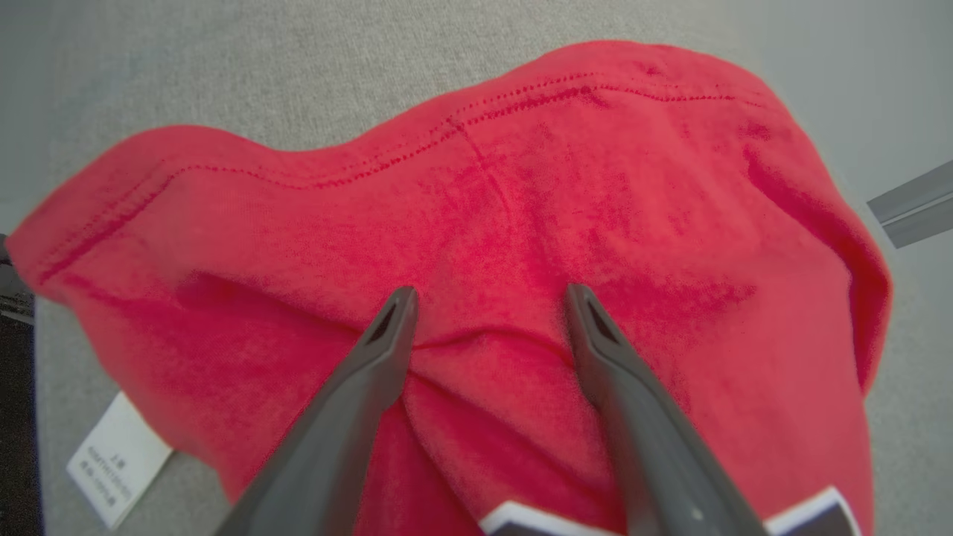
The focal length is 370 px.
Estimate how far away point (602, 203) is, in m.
0.111
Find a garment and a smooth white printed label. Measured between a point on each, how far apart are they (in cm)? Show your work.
Garment: at (521, 185), depth ≈ 11.6 cm
Smooth white printed label: at (112, 464), depth ≈ 9.7 cm
Difference across the image ≈ 14.2 cm
Depth difference = 11.6 − 9.7 = 1.9 cm
Total distance = √(difference across the image² + depth difference²) = √(14.2² + 1.9²) = 14.3 cm
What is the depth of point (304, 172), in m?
0.126
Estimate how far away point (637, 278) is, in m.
0.101
